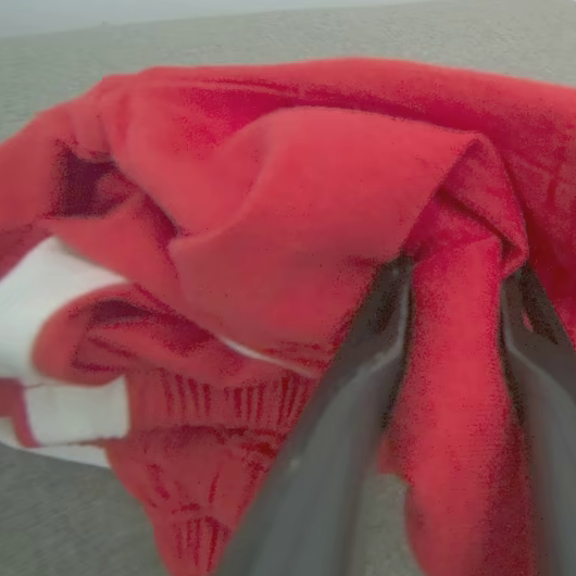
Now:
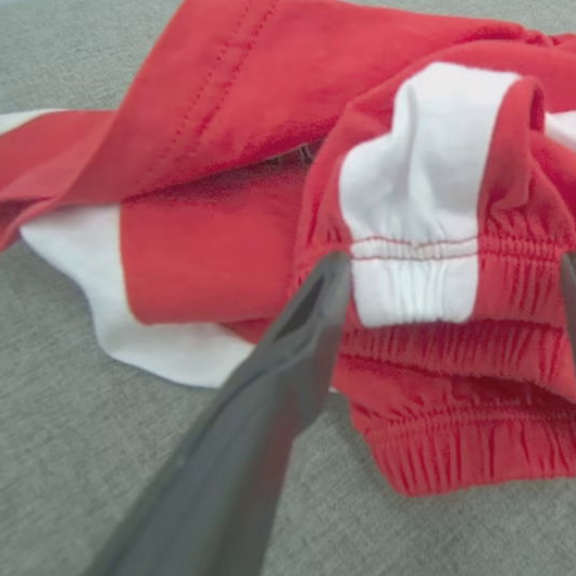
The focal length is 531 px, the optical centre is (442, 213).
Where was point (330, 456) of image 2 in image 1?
[131, 530]
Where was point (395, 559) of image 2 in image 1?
out of view
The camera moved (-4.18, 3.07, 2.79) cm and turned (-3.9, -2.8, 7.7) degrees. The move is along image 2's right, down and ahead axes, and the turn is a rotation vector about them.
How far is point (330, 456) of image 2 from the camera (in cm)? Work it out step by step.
Same point in image 1: (131, 530)
Lens distortion: too large to triangulate
Depth: about 13.2 cm
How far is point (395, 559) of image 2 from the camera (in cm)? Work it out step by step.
Same point in image 1: out of view, so can't triangulate
Depth: about 12.2 cm
